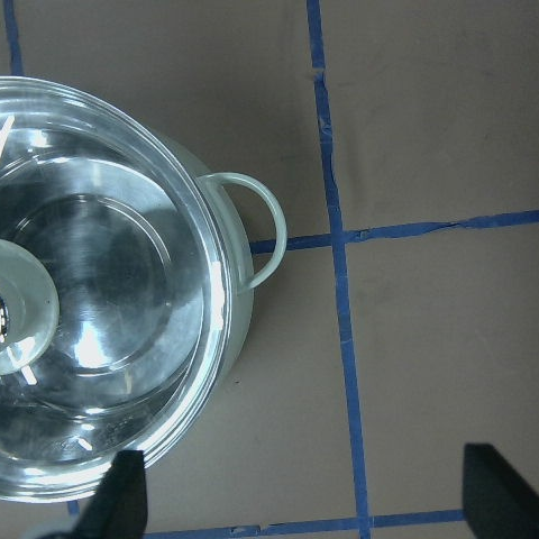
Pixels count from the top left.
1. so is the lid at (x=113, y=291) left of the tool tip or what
yes
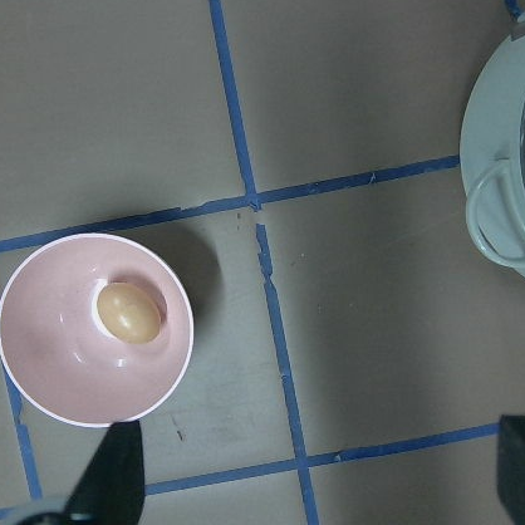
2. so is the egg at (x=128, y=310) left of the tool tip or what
yes
